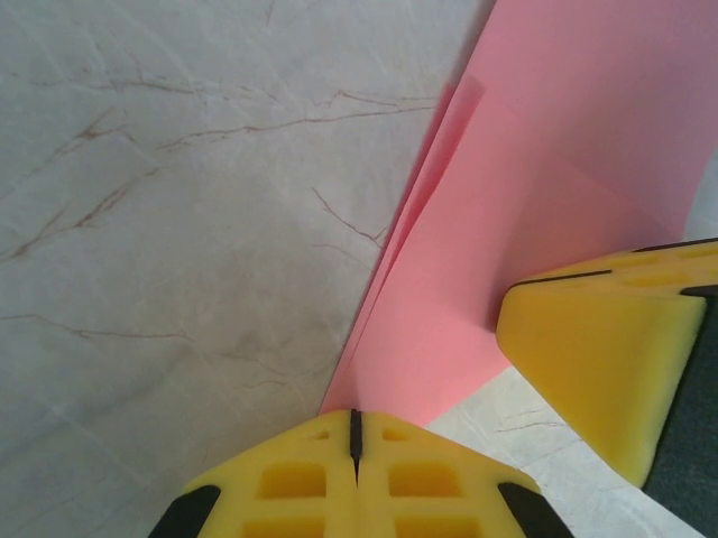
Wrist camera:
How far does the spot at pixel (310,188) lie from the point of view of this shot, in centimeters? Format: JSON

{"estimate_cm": 7.7}

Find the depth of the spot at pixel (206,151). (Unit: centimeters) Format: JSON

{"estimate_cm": 6.8}

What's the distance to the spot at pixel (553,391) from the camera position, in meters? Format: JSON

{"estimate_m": 0.088}

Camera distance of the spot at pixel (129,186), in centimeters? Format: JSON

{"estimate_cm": 6.4}

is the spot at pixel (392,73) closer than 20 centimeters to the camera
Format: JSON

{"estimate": true}

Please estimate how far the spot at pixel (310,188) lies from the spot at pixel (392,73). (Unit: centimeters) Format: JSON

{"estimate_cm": 2.6}

